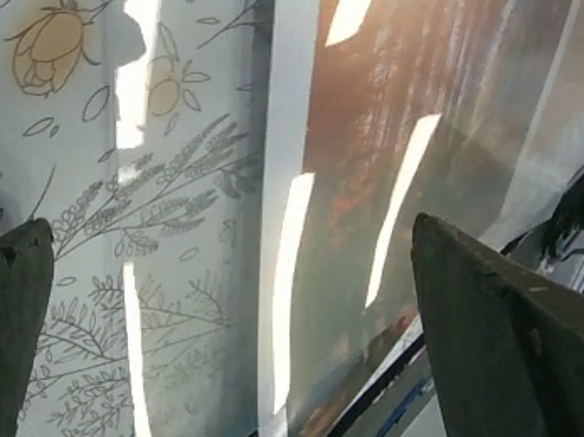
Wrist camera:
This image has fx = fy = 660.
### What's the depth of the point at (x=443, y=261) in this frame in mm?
131

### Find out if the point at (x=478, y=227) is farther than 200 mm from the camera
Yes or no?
Yes.

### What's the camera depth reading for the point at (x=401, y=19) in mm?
244

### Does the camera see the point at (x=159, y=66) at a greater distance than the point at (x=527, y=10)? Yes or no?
No.

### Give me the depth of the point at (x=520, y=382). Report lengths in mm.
98

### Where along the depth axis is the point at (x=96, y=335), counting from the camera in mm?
192

